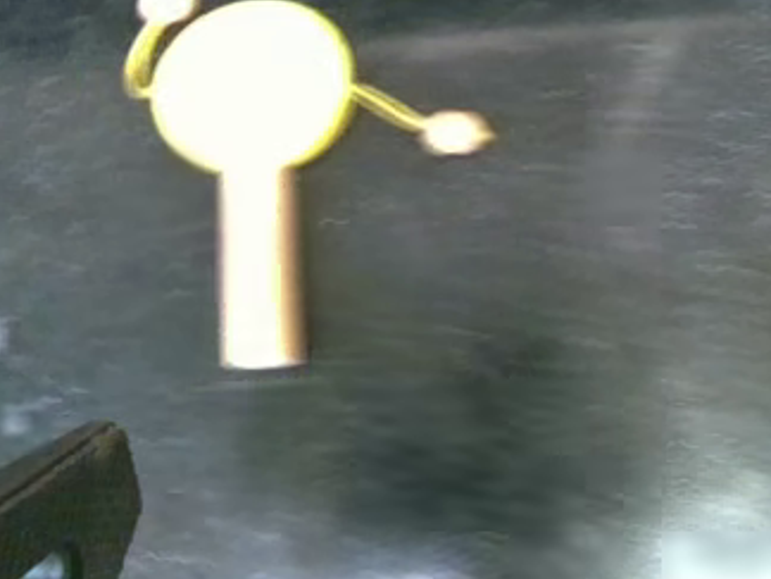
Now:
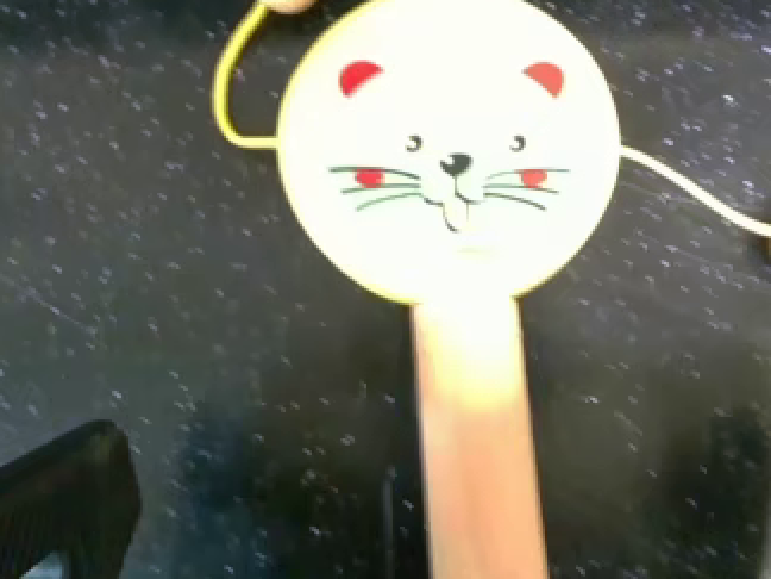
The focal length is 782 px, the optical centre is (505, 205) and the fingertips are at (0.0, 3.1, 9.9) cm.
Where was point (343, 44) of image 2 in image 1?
[193, 32]
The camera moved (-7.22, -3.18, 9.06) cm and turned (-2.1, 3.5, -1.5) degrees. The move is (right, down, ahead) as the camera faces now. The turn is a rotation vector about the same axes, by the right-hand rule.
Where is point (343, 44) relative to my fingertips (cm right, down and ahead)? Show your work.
In image 1: (193, 32)
Lens distortion: small
With the camera's turn undone = (193, 32) rotated by (2.1, -3.5, 1.5) degrees = (138, -13)
Parallax in x = 138 - 343 = -205 px
Pixels from centre = 138 - 505 = -367 px
Depth = (focal length * move right - pixels from centre * move ahead) / parallax = (782 * (-7.22) - (-367) * 9.06) / (-205) = (-5646.04 - (-3325.02)) / (-205) = -2321.02 / (-205) = 11.3 cm
Right of the camera = (x - centre x) * depth / focal length = (343 - 505) * 11.3 / 782 = -2.3 cm
Down from the camera = (y - centre y) * depth / focal length = (44 - 205) * 11.3 / 782 = -2.3 cm
From the fingertips = (right, down, depth) - fingertips = (-2.3, -2.3, 11.3) - (0.0, 3.1, 9.9) = (-2.3, -5.4, 1.4) cm
If I closed now, would that point be between the fingertips? no
